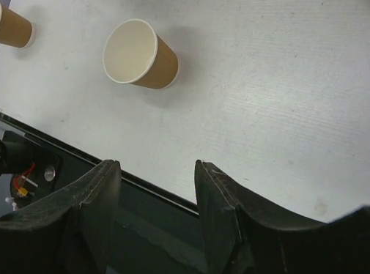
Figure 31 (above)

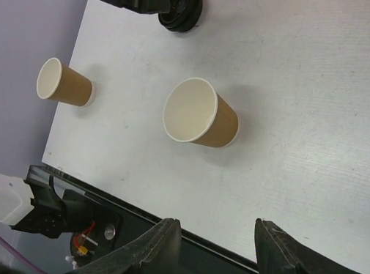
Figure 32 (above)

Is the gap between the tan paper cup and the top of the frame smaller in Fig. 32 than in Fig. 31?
No.
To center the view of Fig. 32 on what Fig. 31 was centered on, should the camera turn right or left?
Right.
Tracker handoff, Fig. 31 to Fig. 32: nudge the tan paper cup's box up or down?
Down.
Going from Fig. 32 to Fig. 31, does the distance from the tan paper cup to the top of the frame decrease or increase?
Decrease.
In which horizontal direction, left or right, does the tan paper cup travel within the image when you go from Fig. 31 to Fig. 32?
Right.
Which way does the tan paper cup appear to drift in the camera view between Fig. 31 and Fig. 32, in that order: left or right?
Right.
